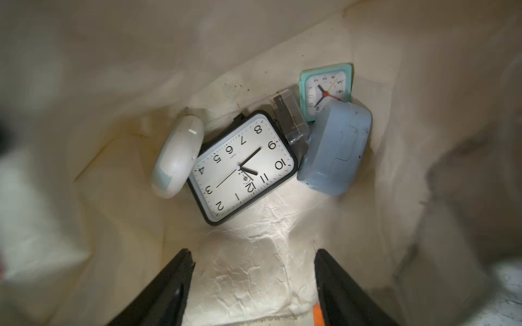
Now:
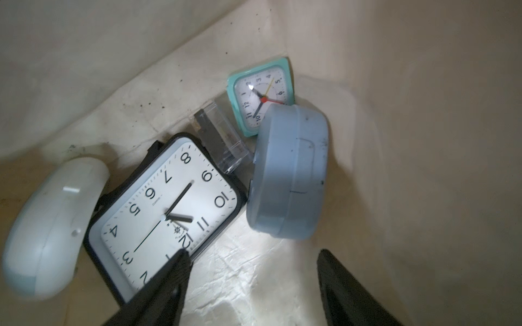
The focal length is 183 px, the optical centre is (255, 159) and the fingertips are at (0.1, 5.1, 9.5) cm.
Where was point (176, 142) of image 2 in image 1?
[254, 117]
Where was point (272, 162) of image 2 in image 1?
[326, 139]
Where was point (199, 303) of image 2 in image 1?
[250, 234]
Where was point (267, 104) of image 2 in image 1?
[327, 98]
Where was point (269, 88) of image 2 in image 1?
[331, 86]
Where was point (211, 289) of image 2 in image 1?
[259, 227]
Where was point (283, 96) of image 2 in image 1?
[342, 94]
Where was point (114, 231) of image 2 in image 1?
[201, 170]
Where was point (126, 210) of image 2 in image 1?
[211, 158]
